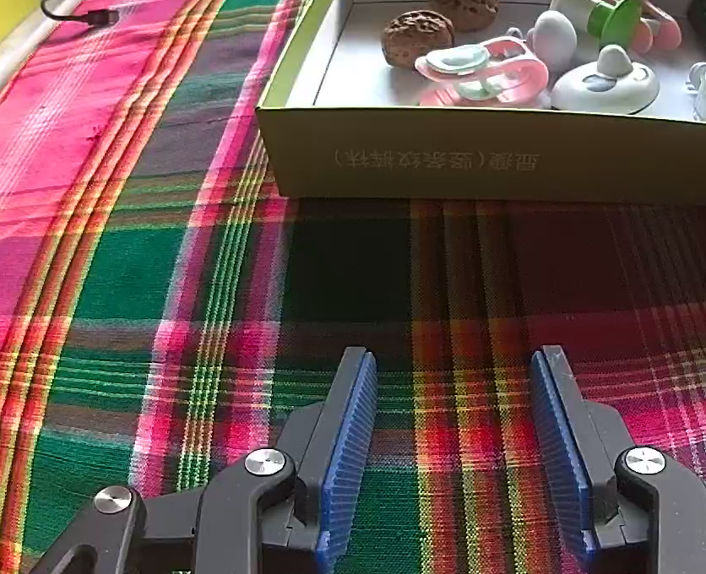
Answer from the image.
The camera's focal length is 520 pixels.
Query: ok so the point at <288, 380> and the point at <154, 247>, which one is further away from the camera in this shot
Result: the point at <154, 247>
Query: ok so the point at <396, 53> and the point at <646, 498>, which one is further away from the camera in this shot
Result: the point at <396, 53>
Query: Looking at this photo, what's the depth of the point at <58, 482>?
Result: around 12.5 centimetres
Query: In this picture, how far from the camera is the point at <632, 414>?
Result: around 11.3 centimetres
